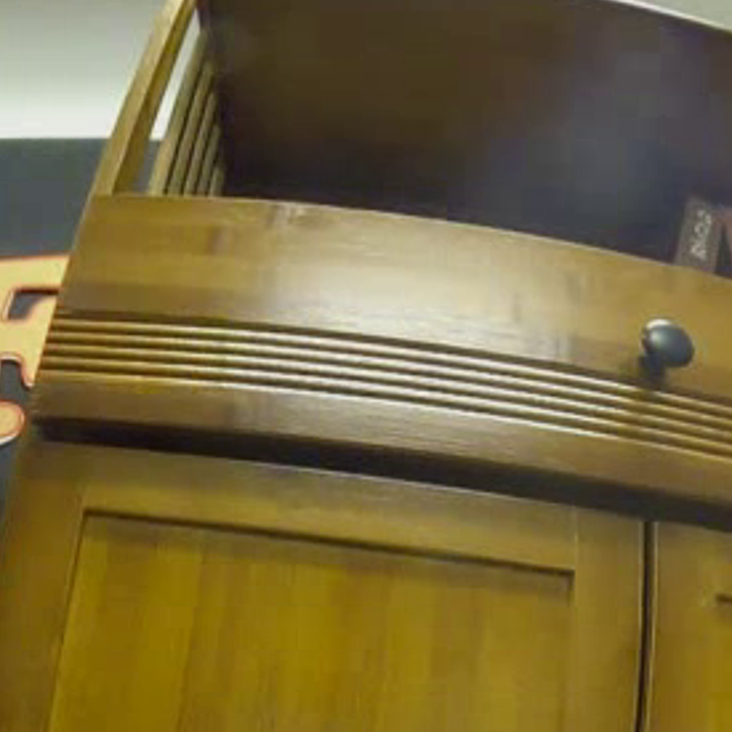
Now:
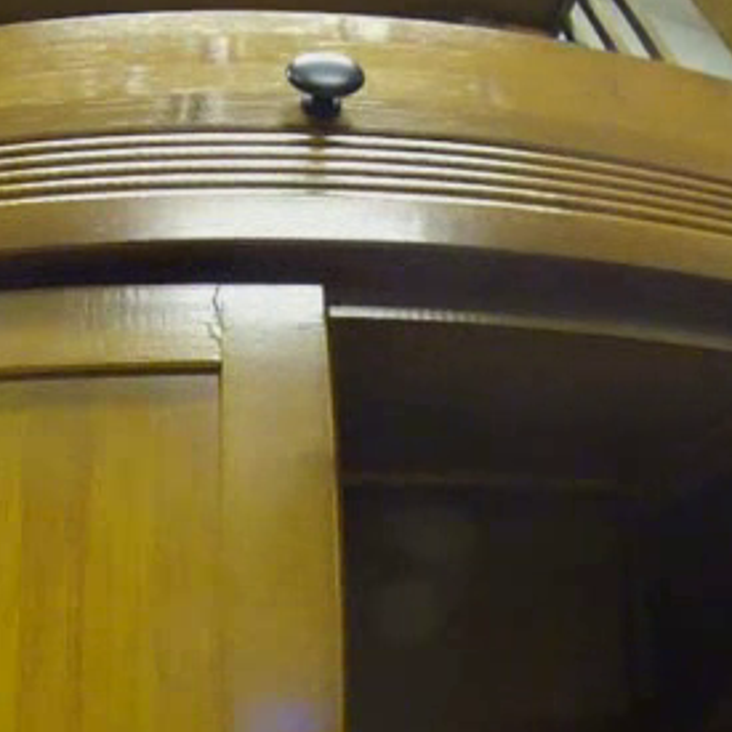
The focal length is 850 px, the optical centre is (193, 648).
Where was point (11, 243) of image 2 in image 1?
[433, 447]
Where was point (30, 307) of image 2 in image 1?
[439, 500]
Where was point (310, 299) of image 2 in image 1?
[635, 531]
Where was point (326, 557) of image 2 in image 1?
[621, 718]
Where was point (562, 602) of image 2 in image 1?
hidden
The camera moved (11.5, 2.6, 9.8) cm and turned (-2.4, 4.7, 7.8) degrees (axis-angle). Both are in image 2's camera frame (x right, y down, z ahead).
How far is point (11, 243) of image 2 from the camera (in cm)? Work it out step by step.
Match in image 1: (433, 447)
Lens distortion: too large to triangulate
Depth ≈ 23.3 cm
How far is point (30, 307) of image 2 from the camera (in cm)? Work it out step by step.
Match in image 1: (439, 500)
Lens distortion: too large to triangulate
Depth ≈ 24.0 cm
